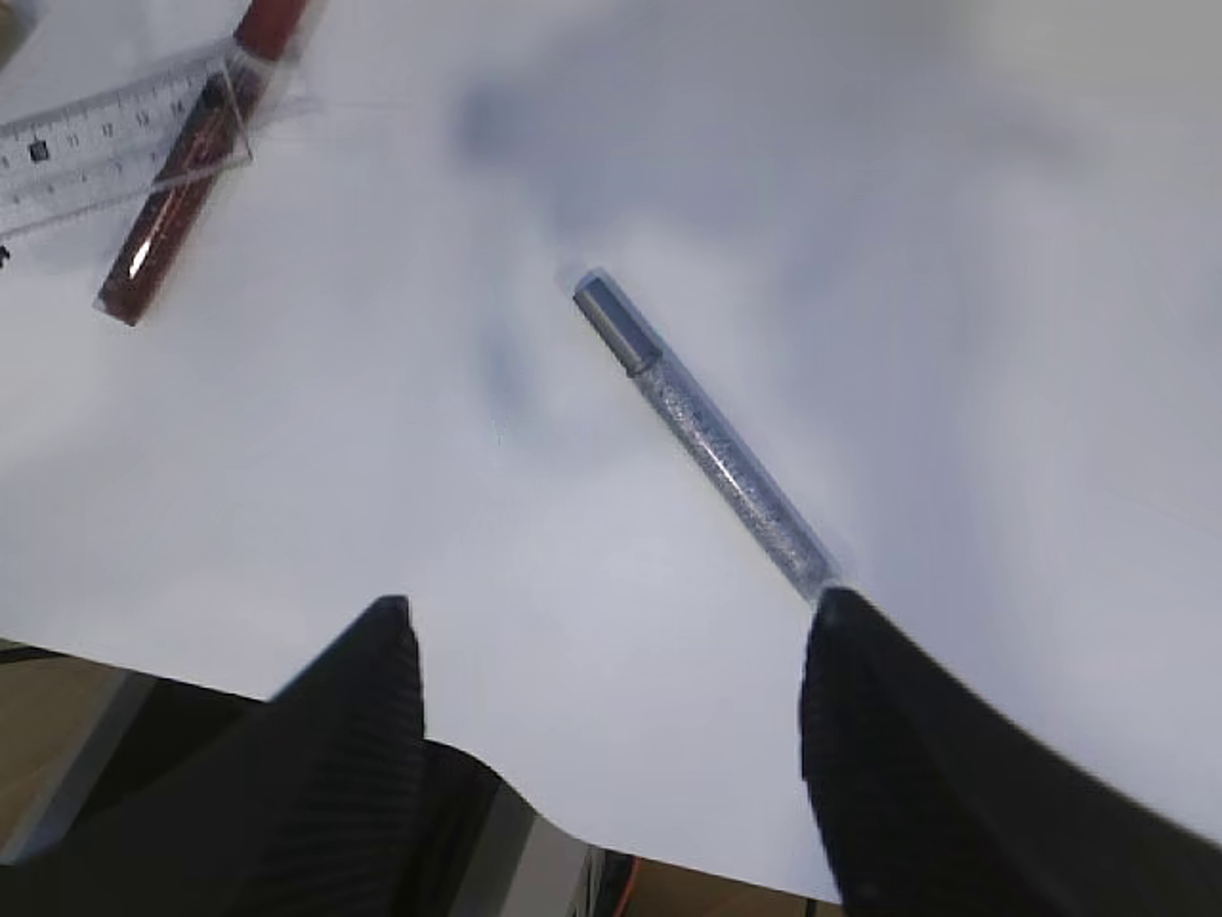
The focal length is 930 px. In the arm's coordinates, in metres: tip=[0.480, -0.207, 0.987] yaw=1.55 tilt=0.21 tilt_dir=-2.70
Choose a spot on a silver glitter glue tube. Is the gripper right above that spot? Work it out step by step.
Silver glitter glue tube: pixel (669, 386)
Where the gripper would land: (647, 366)
Error right in the picture: about 0.007 m
Error up in the picture: about -0.007 m
Picture right, in the arm's axes = (cos(yaw), sin(yaw)) = (cos(1.55), sin(1.55)) = (0.021, 1.000)
Picture up, in the arm's axes = (-sin(yaw), cos(yaw)) = (-1.000, 0.021)
Move = error right * picture right + error up * picture up = 0.007 * (0.021, 1.000) + (-0.007) * (-1.000, 0.021) = (0.007, 0.007) m
Goal = tip + move = (0.480, -0.207) + (0.007, 0.007) = (0.487, -0.200) m
Length of the move = sqrt(0.007^2 + 0.007^2) = 0.010 m
Lined up (within 0.02 m)? 0.010 < 0.02, so yes
